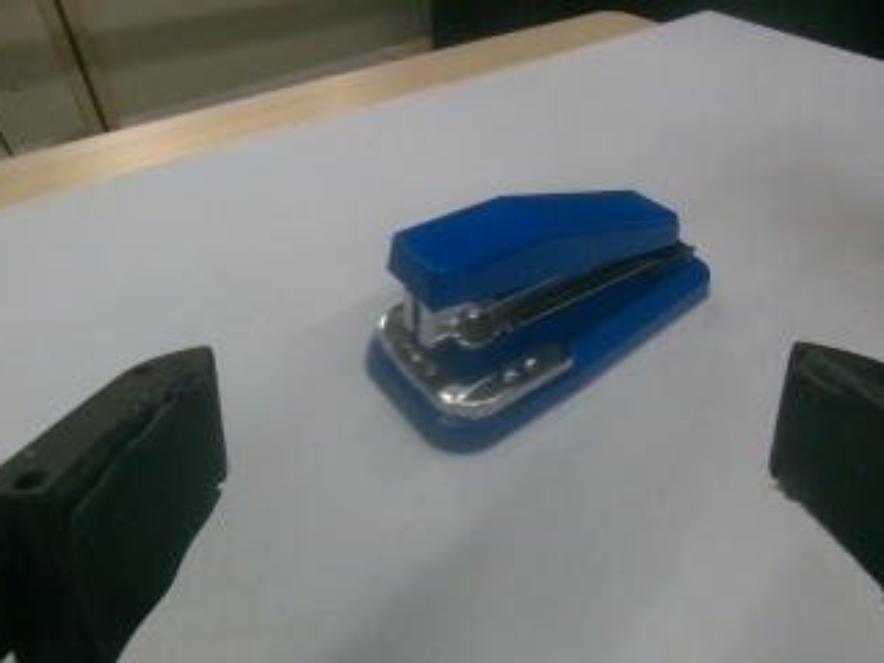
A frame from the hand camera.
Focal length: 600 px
Q: What is the depth value of the blue stapler at x=548, y=277 in inches?
A: 7.2 inches
Q: Actual length of the blue stapler at x=548, y=277, please. Answer in inches.
A: 4.5 inches
